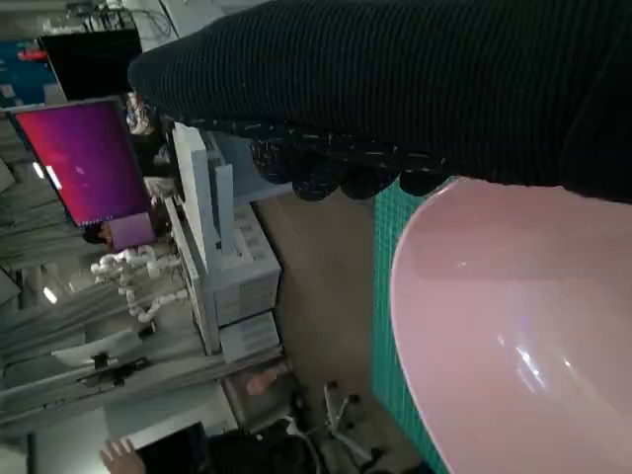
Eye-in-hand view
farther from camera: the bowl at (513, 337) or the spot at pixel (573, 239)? That's the bowl at (513, 337).
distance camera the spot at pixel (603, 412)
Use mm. Its depth is about 197 mm.
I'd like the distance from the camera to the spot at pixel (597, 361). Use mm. Looks like 202 mm.
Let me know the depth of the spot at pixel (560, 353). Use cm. I'd estimate 21.6 cm.
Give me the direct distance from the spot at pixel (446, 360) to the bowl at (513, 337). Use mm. They're about 41 mm apart.
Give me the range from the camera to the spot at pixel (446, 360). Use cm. That's 22.4 cm.
